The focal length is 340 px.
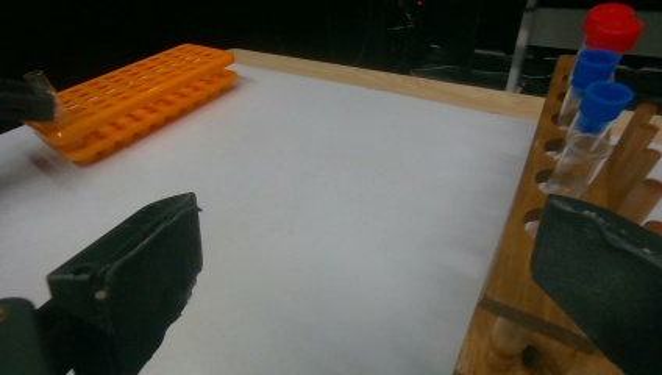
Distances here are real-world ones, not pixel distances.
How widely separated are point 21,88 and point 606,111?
0.459 m

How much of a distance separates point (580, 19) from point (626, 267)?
5.513ft

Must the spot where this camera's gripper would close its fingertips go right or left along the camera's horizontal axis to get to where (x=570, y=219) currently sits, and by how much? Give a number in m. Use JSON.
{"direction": "right", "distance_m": 0.043}

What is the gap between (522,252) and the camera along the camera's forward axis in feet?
0.429

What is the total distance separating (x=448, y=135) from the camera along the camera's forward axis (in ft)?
1.133

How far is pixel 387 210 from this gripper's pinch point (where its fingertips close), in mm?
168

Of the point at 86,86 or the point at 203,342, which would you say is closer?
the point at 203,342

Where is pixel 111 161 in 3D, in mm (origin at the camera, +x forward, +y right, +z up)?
(378, -245, 30)

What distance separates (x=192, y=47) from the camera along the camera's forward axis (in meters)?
0.511

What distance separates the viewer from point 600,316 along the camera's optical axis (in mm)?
67

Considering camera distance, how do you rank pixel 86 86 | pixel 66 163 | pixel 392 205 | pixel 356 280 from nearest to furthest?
pixel 356 280
pixel 392 205
pixel 66 163
pixel 86 86

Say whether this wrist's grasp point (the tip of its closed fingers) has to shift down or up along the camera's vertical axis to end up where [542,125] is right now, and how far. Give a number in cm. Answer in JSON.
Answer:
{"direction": "up", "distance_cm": 4.4}

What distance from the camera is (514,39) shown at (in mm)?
1864

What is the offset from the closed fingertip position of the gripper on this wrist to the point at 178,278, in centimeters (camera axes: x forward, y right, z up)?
(-3.7, -4.3, -1.2)

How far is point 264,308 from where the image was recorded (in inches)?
8.69

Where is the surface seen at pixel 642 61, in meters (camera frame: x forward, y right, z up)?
(1.578, 1.464, 0.591)

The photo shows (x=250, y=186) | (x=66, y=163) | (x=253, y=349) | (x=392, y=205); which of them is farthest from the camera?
(x=66, y=163)

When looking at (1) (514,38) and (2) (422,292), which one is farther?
(1) (514,38)

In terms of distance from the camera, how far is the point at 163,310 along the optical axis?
7.0cm

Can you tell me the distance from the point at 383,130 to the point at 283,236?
170 millimetres

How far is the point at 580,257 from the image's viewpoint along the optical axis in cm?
7.1

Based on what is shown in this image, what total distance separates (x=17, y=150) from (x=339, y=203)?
422 millimetres

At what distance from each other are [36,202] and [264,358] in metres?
0.301

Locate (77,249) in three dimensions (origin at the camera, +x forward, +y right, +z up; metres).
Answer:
(0.280, -0.210, -0.051)

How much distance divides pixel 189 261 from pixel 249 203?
0.731ft

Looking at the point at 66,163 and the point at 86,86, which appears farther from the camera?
the point at 86,86

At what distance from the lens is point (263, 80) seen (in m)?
0.502
